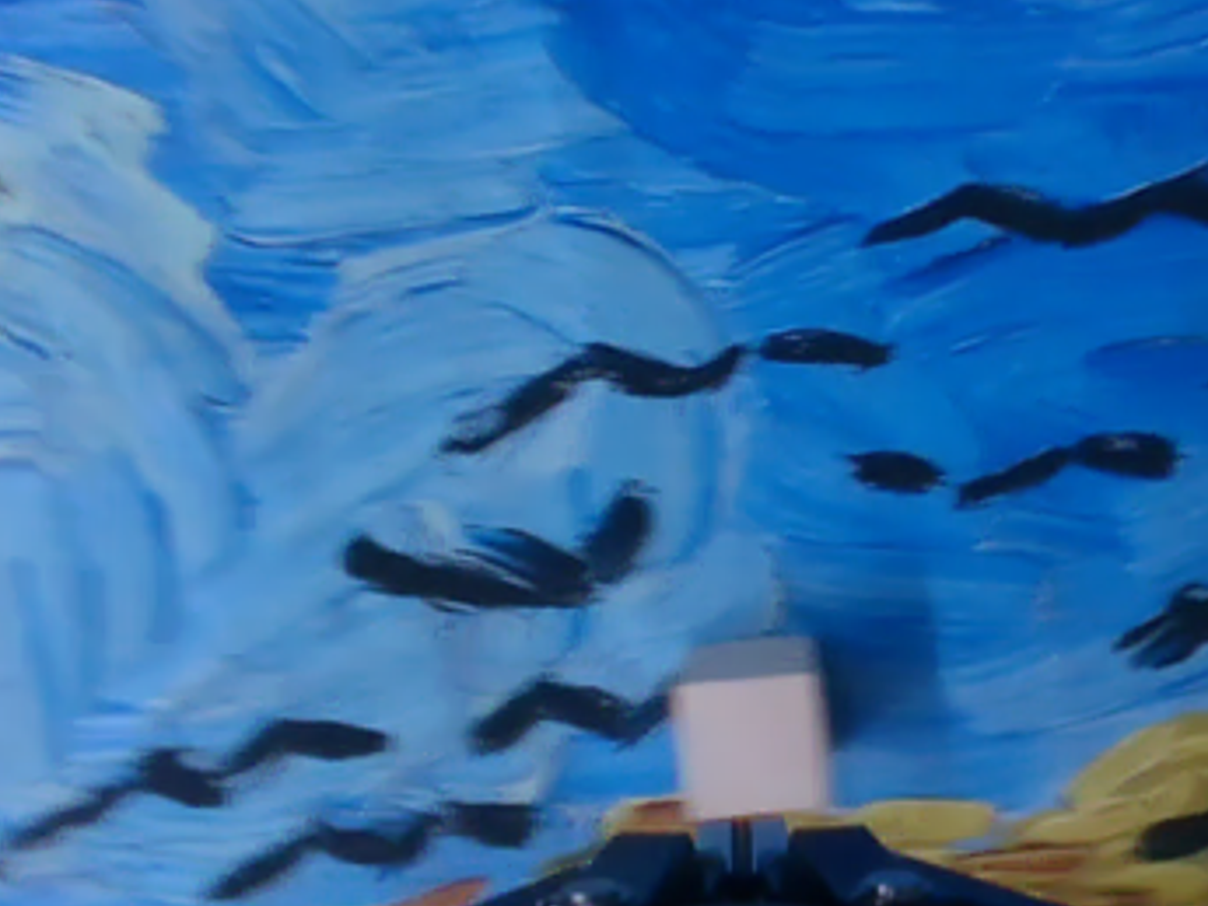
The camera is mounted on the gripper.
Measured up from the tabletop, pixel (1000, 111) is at 0 in.
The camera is 14 in above the tabletop.
